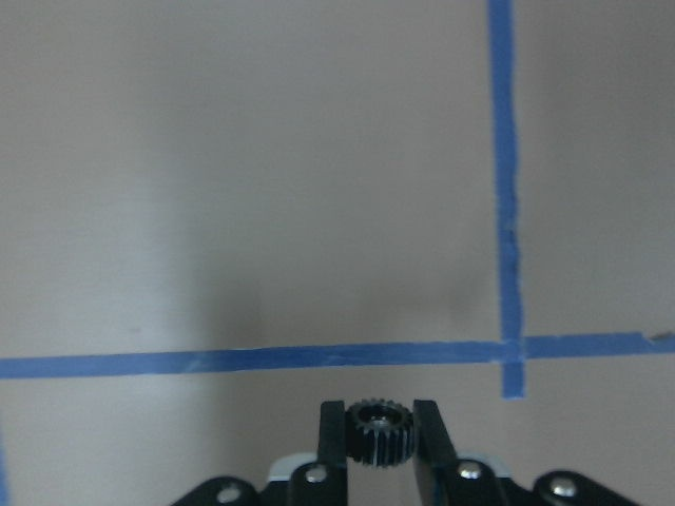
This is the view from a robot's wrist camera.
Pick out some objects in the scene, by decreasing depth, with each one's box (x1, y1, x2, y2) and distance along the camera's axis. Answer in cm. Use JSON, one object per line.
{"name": "blue tape", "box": [0, 342, 505, 378], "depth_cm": 21.2}
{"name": "blue tape", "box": [525, 332, 675, 359], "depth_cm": 20.8}
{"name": "blue tape", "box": [488, 0, 525, 398], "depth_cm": 20.7}

